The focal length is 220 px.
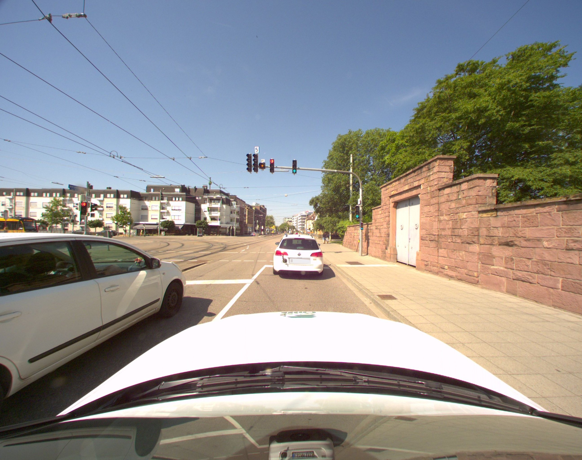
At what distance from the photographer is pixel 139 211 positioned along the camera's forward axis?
6445 cm

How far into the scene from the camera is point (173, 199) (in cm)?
6463

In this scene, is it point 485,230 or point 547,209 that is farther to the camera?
point 485,230

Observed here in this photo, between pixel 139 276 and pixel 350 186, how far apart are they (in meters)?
22.7

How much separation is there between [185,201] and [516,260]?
71.1 meters

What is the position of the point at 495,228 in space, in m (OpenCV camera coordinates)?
(4.69, -0.01, 5.11)

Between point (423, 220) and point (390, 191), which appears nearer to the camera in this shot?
point (423, 220)

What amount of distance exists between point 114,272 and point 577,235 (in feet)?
23.1

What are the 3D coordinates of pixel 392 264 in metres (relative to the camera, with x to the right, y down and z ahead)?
(4.34, 1.59, 9.72)

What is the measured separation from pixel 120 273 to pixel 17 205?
95.1 meters

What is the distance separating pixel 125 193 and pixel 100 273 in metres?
74.5

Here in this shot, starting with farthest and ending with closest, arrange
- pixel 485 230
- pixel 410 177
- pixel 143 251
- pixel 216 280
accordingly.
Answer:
pixel 410 177 → pixel 216 280 → pixel 485 230 → pixel 143 251

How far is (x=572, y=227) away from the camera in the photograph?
364 centimetres

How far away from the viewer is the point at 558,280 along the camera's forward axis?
12.7ft

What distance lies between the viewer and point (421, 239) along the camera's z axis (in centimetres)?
797

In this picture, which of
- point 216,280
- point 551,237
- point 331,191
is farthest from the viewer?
point 331,191

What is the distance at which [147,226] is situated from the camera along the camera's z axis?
61575 millimetres

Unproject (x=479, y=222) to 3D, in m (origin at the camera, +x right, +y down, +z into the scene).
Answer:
(4.70, -0.16, 5.53)

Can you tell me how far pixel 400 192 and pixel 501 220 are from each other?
200 inches

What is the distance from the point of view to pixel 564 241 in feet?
12.4

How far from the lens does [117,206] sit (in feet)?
170

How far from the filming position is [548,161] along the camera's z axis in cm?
1066

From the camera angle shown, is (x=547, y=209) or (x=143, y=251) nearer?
(x=143, y=251)
